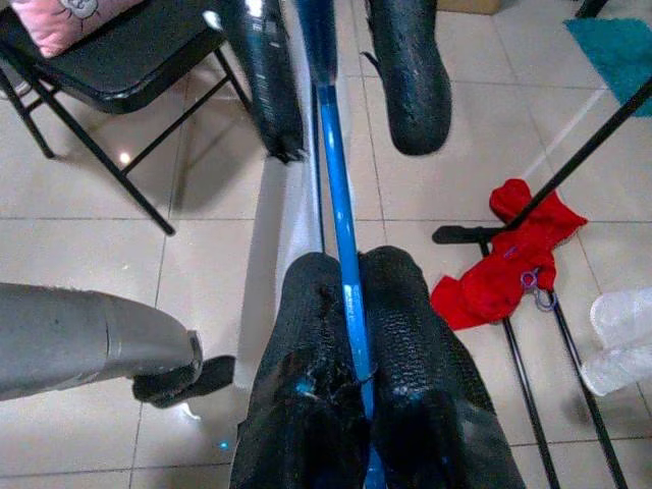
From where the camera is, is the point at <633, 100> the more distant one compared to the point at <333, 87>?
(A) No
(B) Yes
B
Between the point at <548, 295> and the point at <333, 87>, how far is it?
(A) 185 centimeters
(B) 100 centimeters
B
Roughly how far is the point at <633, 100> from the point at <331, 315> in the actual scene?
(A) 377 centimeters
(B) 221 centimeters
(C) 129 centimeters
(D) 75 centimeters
D
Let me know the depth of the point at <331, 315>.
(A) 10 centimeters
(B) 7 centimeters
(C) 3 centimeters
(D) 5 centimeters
B
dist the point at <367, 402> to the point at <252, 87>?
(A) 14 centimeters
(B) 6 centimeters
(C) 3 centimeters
B
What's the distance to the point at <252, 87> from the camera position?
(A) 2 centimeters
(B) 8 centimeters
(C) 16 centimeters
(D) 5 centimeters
B
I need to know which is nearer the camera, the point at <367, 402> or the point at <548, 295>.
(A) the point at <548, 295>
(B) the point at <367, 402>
B
